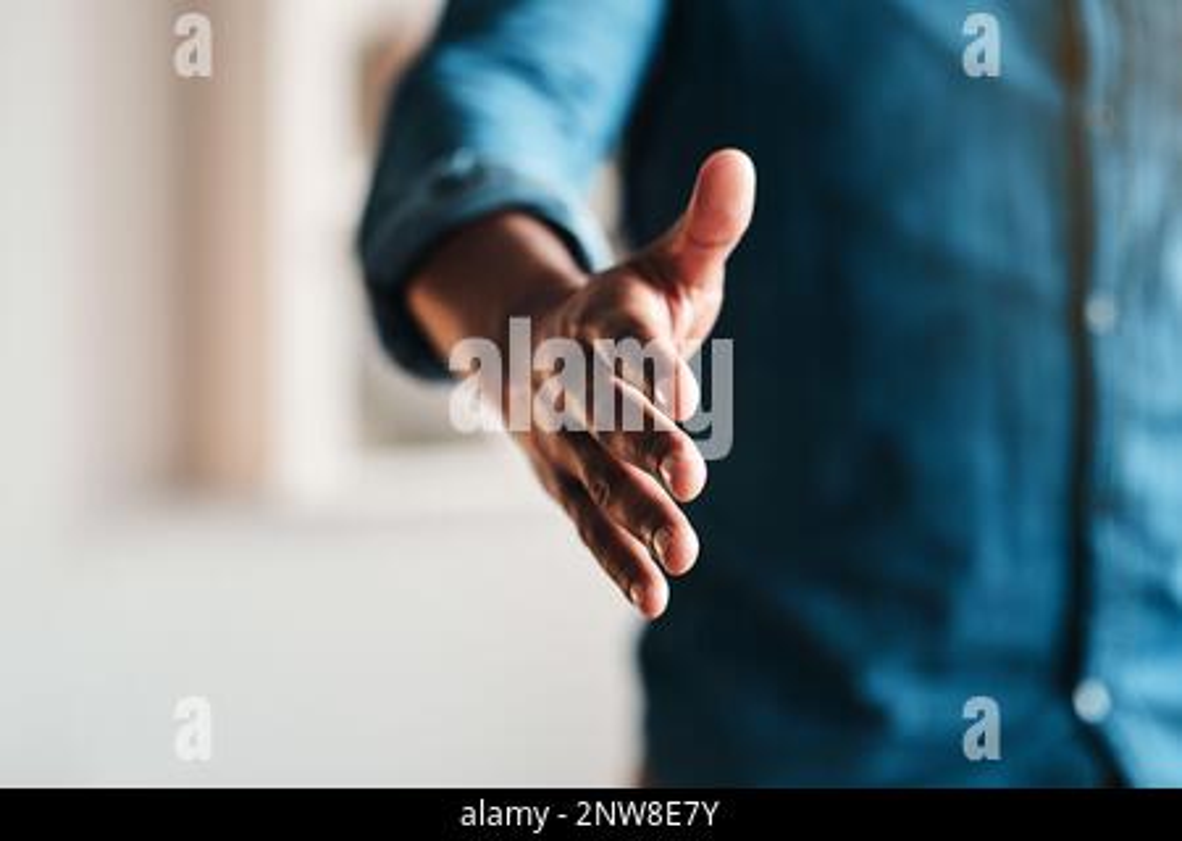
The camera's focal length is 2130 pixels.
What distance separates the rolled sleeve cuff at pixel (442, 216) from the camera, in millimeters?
1053mm
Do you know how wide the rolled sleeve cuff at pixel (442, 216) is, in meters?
0.105m
